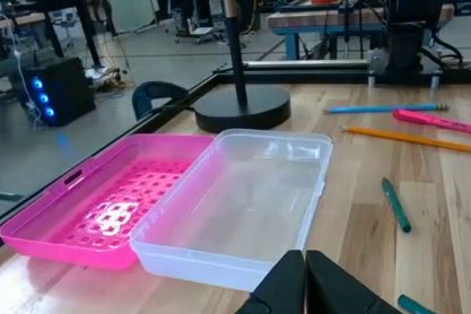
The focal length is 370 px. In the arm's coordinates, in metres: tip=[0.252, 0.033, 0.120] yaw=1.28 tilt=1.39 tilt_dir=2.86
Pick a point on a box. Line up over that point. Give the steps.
Box: pixel (240, 217)
Where the gripper would land: below the picture
Gap right in the picture ≈ -0.053 m
Gap up in the picture ≈ 0.214 m
Picture right, in the arm's axes = (cos(yaw), sin(yaw)) = (cos(1.28), sin(1.28)) = (0.287, 0.958)
Picture up, in the arm's axes = (-sin(yaw), cos(yaw)) = (-0.958, 0.287)
Move = gap right × picture right + gap up × picture up = -0.053 × (0.287, 0.958) + 0.214 × (-0.958, 0.287) = (-0.220, 0.011) m
Goal = tip + move = (0.252, 0.033) + (-0.220, 0.011) = (0.032, 0.044) m
Length of the move = √((-0.220)² + 0.011²) = 0.220 m
Lined up before the move (within 0.02 m)? 0.220 ≥ 0.02, so no
